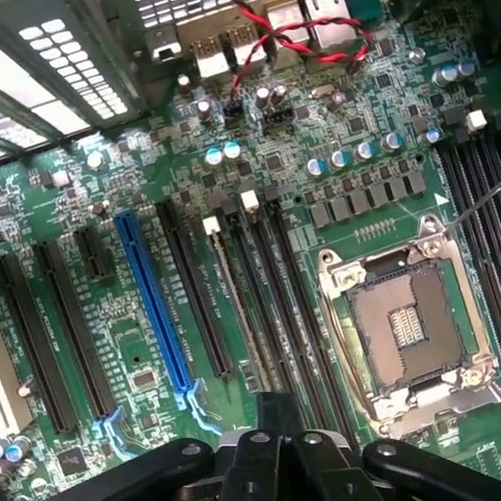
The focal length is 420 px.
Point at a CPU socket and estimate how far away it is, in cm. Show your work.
Position in the image: (415, 328)
Endpoints: (382, 252), (437, 414)
Apparent span = √((437 - 382)² + (414 - 252)²) = 171 px
Real span ≈ 8.6 cm
Distance = focal length × real span / apparent span = 420 × 8.6 / 171 = 21.1 cm
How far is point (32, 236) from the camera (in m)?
0.206
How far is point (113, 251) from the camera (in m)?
0.209
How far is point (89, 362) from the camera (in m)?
0.203
